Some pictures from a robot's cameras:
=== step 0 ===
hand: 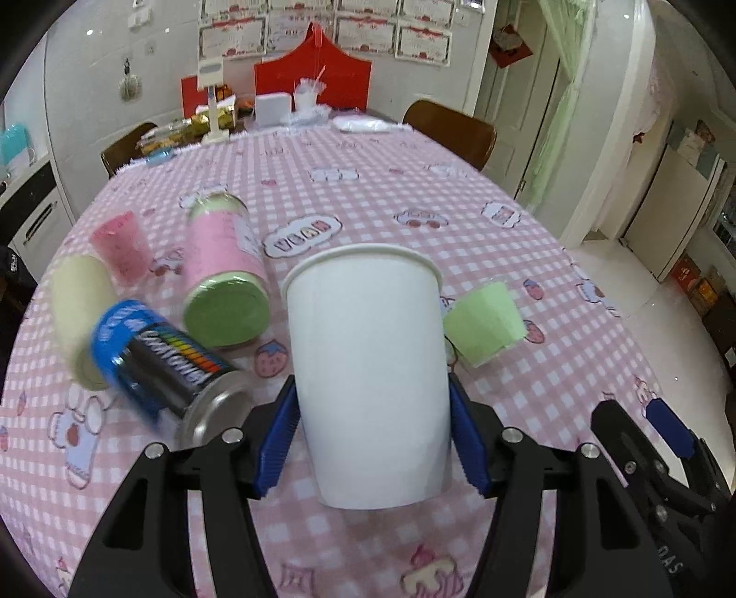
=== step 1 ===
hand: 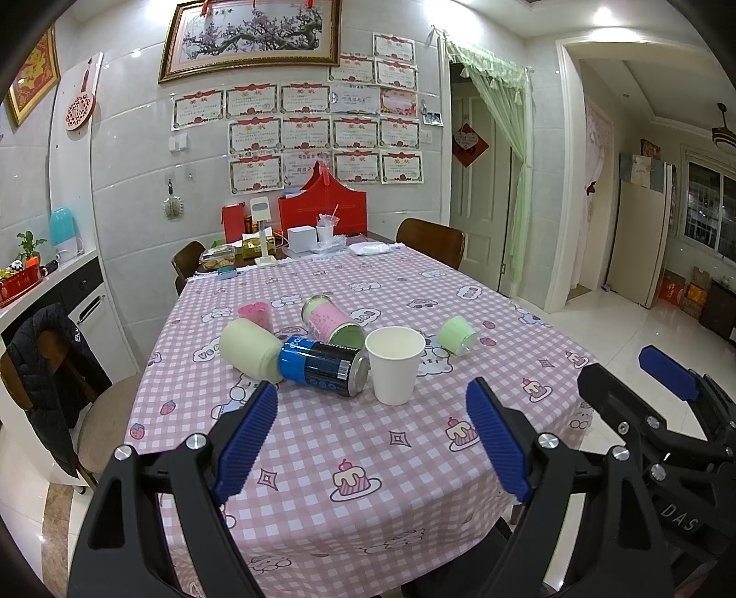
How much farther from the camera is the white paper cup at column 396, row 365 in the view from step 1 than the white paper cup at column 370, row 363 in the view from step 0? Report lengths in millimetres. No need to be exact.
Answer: 231
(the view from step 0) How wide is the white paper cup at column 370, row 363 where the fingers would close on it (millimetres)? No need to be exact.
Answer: 57
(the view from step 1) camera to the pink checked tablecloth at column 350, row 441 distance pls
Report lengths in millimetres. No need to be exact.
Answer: 307
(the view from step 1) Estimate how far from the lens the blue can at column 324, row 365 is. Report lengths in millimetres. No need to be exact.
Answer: 355
